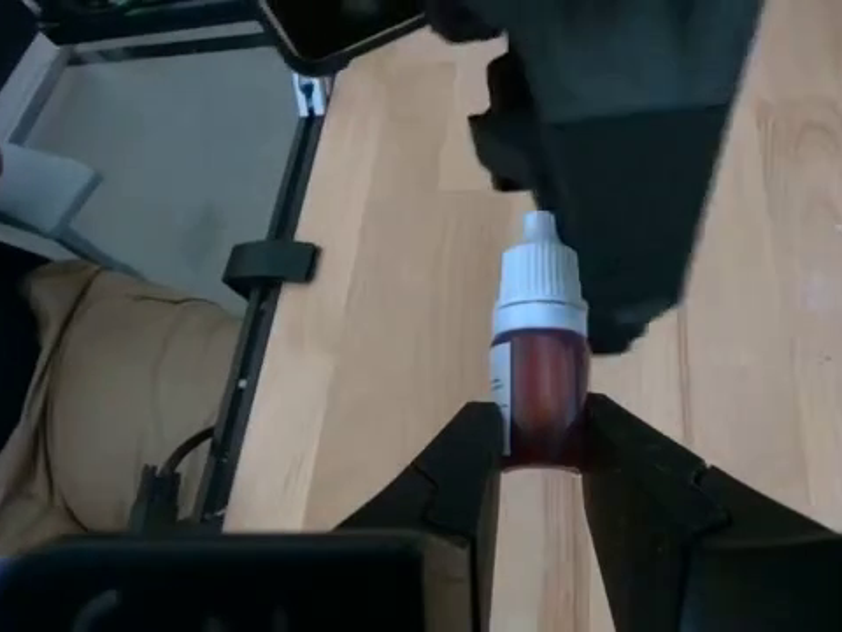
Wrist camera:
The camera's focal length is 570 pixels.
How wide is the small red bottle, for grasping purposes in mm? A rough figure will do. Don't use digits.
Sixteen millimetres
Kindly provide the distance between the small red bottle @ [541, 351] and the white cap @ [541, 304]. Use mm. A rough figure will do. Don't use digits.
Eight millimetres
